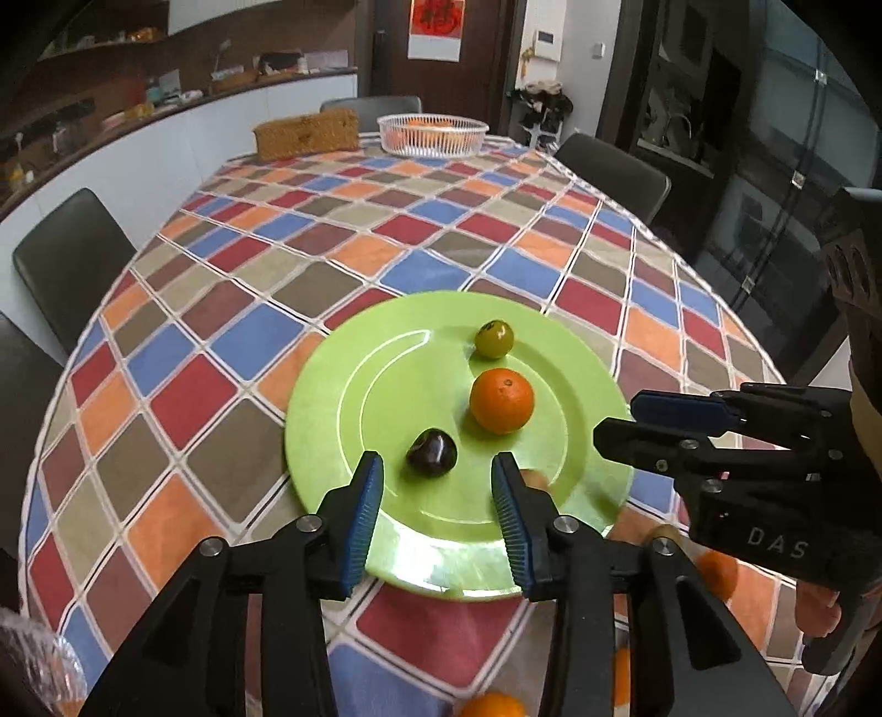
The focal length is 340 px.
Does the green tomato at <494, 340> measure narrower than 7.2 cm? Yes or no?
yes
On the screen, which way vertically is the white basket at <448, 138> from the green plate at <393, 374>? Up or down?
up
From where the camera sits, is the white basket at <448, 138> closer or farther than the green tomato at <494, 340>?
farther
